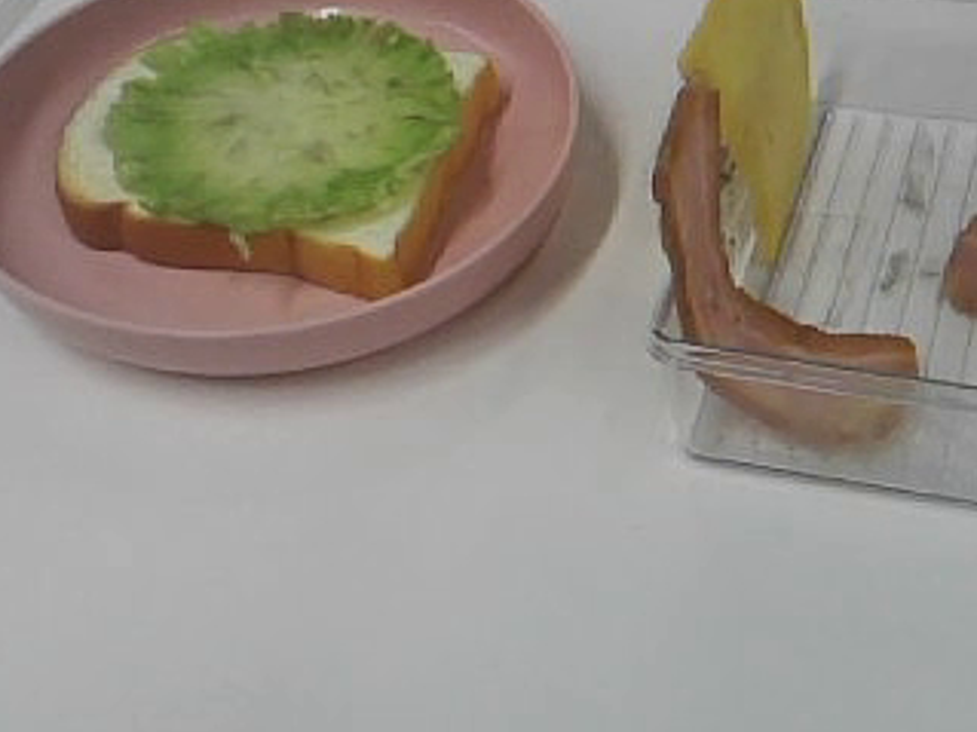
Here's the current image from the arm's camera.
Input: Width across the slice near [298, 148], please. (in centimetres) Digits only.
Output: 12.7
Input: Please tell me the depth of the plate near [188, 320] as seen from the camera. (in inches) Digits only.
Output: 18.6
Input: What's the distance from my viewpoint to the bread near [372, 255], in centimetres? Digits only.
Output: 46.1
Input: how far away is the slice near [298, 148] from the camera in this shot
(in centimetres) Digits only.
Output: 47.7
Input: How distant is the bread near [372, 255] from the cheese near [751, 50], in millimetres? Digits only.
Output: 128
